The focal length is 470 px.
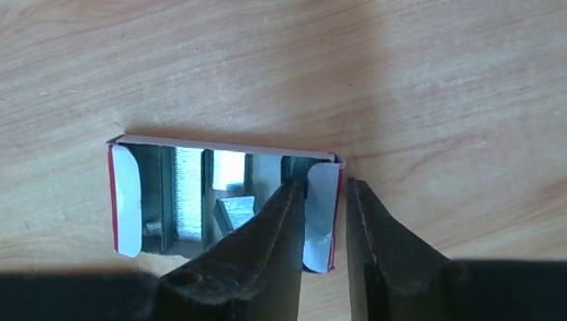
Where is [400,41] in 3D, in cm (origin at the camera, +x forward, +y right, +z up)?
(13.3, 3.4, 3.5)

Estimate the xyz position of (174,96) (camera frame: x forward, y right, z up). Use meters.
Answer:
(0.148, -0.033, 0.020)

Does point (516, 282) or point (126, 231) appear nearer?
point (516, 282)

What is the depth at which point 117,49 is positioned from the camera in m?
0.145

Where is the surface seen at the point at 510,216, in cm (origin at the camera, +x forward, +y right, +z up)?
(14.7, 7.4, -1.8)

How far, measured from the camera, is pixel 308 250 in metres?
0.151

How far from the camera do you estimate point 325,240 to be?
5.89 inches

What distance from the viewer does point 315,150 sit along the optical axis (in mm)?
148

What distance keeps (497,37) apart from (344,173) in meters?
0.061

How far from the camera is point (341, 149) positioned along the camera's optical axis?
14.7 centimetres

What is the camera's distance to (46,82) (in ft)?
0.498

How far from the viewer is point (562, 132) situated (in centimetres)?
13.5

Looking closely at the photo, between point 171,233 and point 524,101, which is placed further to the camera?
point 171,233

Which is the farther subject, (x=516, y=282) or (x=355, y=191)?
(x=355, y=191)

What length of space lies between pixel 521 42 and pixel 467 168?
0.041 metres

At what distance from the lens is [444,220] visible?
15.0cm

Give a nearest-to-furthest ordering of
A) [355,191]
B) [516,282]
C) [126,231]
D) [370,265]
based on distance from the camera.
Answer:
1. [516,282]
2. [370,265]
3. [355,191]
4. [126,231]

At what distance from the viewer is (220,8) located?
13.7 centimetres

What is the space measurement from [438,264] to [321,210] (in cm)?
6.9

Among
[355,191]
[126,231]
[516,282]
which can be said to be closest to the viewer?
[516,282]

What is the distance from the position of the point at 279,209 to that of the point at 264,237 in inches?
0.74

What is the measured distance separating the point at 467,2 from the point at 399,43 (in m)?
0.022

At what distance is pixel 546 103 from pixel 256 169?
91mm
